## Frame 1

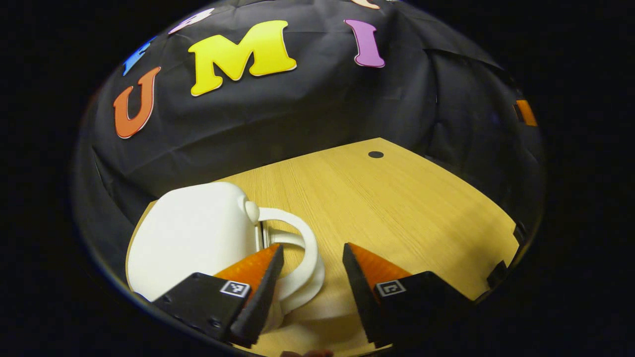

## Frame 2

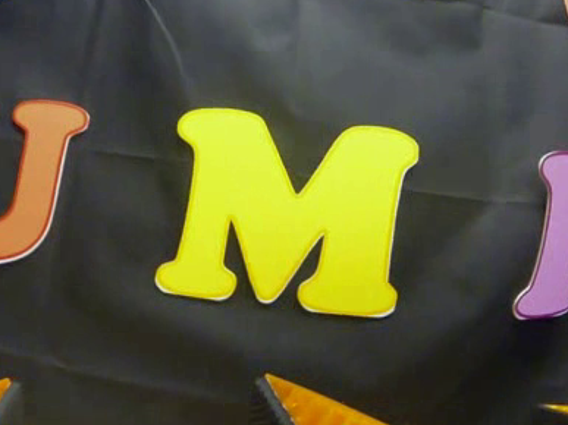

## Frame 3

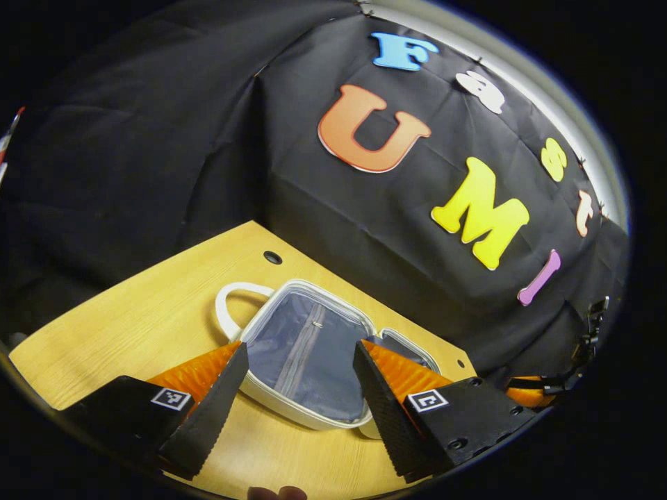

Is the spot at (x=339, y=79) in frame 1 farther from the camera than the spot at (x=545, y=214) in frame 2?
No
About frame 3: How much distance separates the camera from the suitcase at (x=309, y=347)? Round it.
0.25 m
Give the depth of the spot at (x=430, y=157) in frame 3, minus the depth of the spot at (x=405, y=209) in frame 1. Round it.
0.28 m
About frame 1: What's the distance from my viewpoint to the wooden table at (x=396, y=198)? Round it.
0.31 m
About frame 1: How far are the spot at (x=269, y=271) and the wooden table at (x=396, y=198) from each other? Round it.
0.30 m
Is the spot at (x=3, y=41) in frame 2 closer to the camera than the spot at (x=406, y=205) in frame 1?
No
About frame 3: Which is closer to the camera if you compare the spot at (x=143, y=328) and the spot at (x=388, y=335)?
The spot at (x=143, y=328)
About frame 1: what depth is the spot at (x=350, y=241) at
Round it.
0.24 m
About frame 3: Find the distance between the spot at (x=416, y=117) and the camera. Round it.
0.53 m
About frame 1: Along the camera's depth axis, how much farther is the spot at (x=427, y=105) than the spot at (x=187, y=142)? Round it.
0.16 m
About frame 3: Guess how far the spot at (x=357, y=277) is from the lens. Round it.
0.68 m
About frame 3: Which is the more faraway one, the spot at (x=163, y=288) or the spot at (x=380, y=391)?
The spot at (x=163, y=288)
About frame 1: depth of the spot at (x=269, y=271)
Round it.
0.09 m
